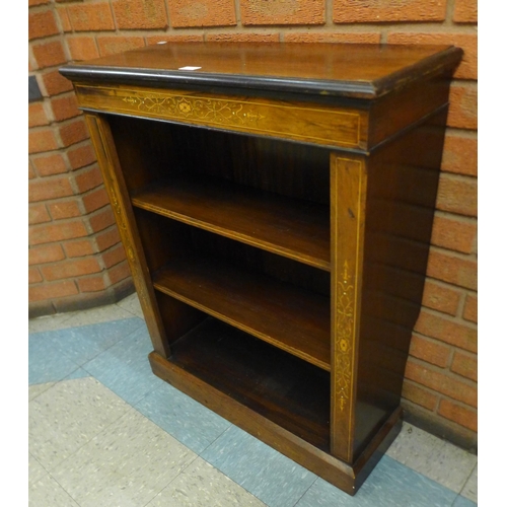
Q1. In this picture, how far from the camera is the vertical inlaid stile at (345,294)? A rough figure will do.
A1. 1.5 m

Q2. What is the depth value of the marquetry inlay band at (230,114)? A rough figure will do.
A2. 1.5 m

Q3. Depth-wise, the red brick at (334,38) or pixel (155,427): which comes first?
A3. the red brick at (334,38)

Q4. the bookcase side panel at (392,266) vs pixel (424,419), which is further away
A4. pixel (424,419)

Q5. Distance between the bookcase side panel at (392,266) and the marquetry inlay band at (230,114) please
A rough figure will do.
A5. 0.5 m

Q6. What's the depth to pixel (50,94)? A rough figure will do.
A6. 2.2 m

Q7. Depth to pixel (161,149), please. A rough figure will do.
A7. 2.0 m

